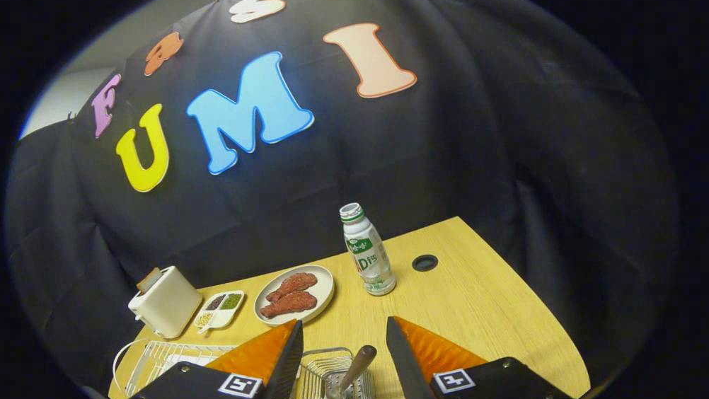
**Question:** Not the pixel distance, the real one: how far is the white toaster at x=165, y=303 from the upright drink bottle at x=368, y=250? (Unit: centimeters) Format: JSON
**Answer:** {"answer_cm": 58.2}

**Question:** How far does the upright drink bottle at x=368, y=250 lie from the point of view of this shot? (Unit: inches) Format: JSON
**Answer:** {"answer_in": 13.6}

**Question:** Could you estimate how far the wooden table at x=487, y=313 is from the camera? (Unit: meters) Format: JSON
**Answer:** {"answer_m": 0.251}

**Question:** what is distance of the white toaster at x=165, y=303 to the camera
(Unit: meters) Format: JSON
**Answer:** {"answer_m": 0.411}

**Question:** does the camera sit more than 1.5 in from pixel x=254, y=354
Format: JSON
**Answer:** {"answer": true}

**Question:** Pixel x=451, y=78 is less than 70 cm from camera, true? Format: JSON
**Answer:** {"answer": true}

